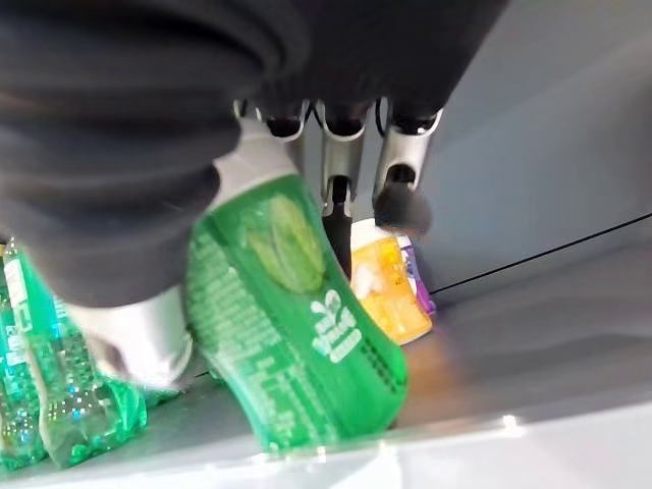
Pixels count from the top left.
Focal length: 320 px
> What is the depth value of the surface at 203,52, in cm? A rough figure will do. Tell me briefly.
The surface at 203,52 appears at a camera distance of 5 centimetres.
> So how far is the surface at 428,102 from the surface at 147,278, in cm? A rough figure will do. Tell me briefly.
Going straight from the surface at 428,102 to the surface at 147,278 covers 8 centimetres.
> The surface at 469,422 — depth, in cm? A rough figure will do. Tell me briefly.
Relative to the camera, the surface at 469,422 sits at a depth of 7 centimetres.
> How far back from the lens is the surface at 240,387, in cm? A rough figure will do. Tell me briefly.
From the lens, the surface at 240,387 is about 8 centimetres away.
